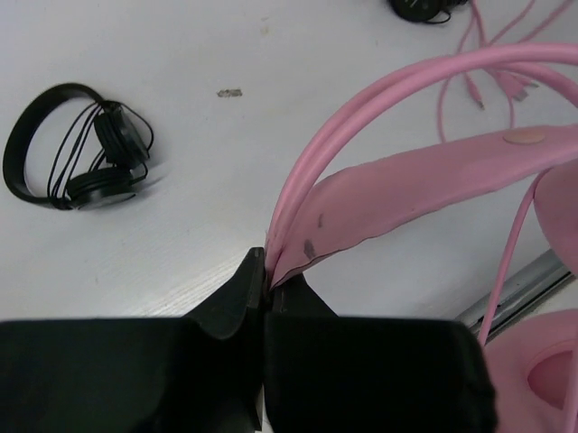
Let me know the depth of point (x=248, y=191). I need it in m. Just the number. Answer: 0.433
What's the depth of the pink headband at (x=406, y=180) in this frame? I need it in m. Just the number. Answer: 0.115
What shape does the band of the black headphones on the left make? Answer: It makes a curved arc, like a letter C.
Is the small black headset at (x=79, y=159) at less than 0.7 m from the camera? Yes or no? Answer: yes
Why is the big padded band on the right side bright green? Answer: It isn't green; the padded band on the right is pink.
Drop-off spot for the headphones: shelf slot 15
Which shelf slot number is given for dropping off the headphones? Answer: The headphones should go in shelf slot 15.
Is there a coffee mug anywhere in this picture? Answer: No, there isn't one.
How long would a straight line from the small black headset at (x=79, y=159) to point (x=162, y=216) be? I need it in m. Just the number. Answer: 0.123
